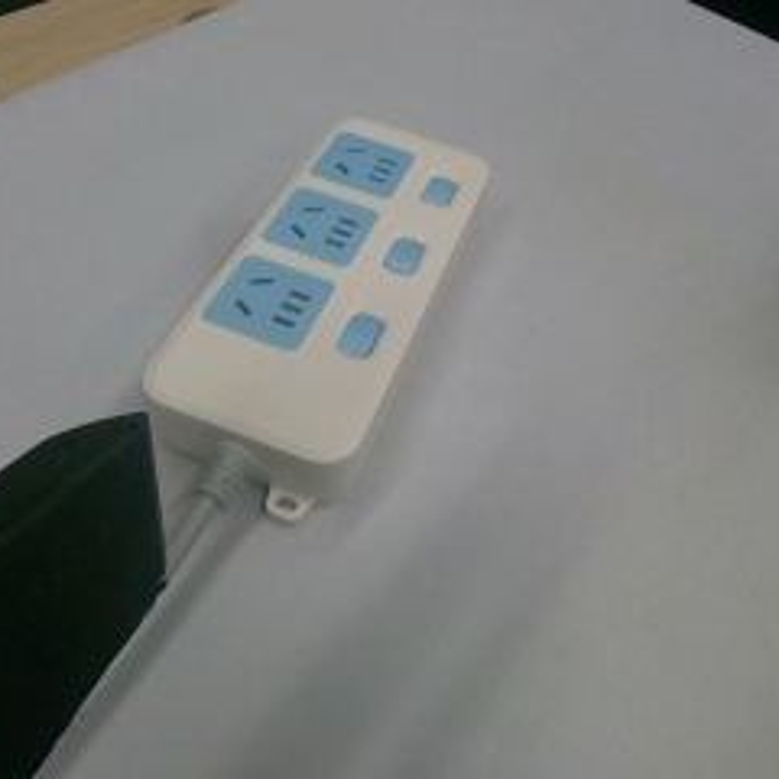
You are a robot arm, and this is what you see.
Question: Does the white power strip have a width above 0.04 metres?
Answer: Yes.

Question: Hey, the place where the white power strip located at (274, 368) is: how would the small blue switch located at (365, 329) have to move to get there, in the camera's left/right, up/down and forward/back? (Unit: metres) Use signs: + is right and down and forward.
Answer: [-0.027, 0.014, -0.015]

